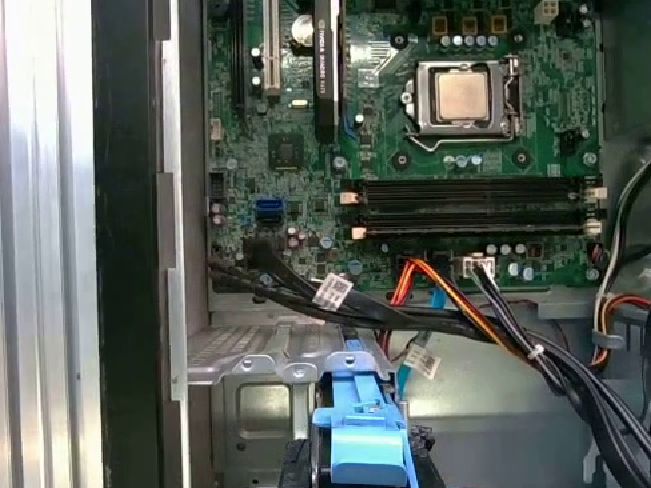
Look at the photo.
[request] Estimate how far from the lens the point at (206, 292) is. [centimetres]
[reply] approx. 31.8 cm
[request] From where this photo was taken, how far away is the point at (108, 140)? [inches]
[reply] approx. 6.7 in
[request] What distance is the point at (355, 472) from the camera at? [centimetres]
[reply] approx. 11.3 cm
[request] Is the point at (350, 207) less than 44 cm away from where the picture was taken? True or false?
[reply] true
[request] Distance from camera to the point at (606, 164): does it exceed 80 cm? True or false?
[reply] false
